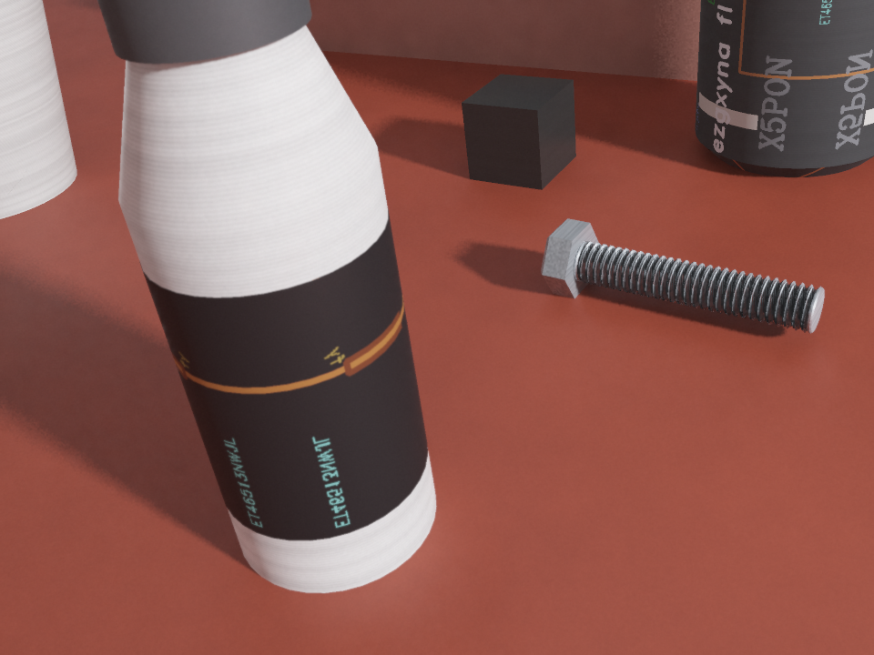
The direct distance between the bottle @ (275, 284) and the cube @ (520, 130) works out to 183 millimeters.
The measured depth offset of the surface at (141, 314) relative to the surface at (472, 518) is 86 millimeters.
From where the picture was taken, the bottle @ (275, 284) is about 137 millimeters away.
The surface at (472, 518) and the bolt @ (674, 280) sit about 87 millimeters from each other.
